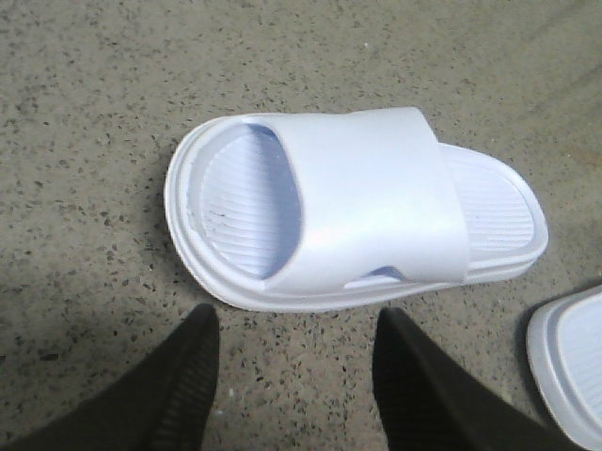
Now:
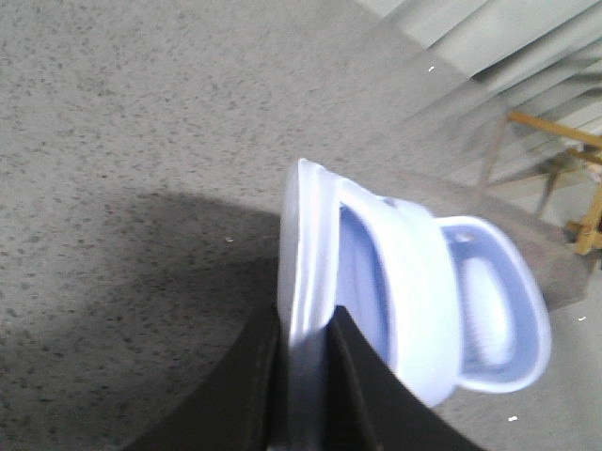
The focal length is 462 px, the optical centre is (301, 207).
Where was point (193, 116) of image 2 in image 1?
[320, 31]
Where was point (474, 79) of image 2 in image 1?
out of view
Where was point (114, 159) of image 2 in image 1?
[253, 53]
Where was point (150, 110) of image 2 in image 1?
[284, 22]
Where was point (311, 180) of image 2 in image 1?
moved
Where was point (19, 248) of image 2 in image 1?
[182, 101]
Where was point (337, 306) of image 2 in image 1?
moved
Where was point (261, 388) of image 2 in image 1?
on the gripper
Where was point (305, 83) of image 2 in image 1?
[434, 15]
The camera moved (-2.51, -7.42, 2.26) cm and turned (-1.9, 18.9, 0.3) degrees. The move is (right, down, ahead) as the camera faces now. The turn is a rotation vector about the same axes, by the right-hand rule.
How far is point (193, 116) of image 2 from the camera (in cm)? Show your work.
Same point in image 1: (320, 31)
Lens distortion: small
With the camera's turn undone = (320, 31) rotated by (1.9, -18.9, -0.3) degrees = (162, 5)
Shift in y = 5 - 116 = -111 px
Pixels from centre = 5 - 207 = -202 px
Depth = (focal length × move down - pixels from centre × move ahead) / shift = (462 × (-7.42) - (-202) × 2.26) / (-111) = (-3428.04 - (-456.52)) / (-111) = -2971.52 / (-111) = 26.8 cm
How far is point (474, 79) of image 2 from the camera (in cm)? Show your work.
Same point in image 1: out of view, so can't triangulate
Depth by eye ≈ 85.7 cm
